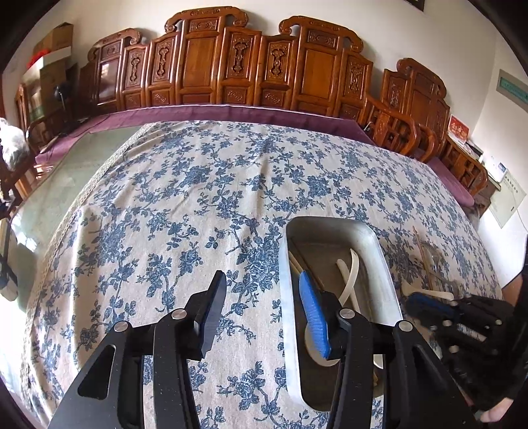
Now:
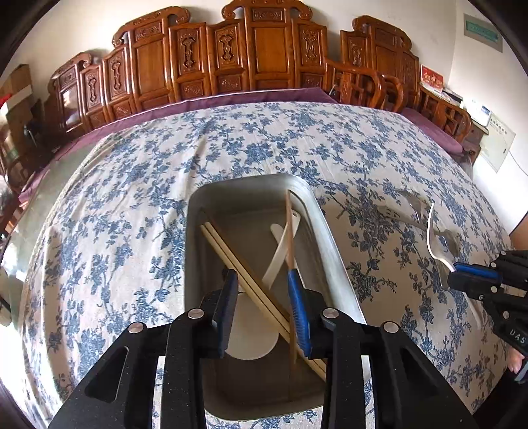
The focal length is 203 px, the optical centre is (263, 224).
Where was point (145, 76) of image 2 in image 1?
[191, 70]
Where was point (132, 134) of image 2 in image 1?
[184, 130]
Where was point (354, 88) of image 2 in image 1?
[390, 130]
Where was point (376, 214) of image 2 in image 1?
[407, 261]
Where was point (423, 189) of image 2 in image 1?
[441, 243]
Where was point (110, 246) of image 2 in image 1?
[173, 249]
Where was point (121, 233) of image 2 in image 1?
[185, 238]
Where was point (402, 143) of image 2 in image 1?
[428, 197]
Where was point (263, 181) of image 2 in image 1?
[340, 222]
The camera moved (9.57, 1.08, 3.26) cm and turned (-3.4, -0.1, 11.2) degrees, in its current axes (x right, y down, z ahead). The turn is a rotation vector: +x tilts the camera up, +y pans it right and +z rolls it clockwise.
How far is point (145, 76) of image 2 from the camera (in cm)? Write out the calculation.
In image 1: (191, 70)
Lens distortion: too large to triangulate
Depth ≈ 80.2 cm
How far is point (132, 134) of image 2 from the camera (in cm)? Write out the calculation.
In image 1: (184, 130)
Lens distortion: too large to triangulate
Depth ≈ 42.5 cm
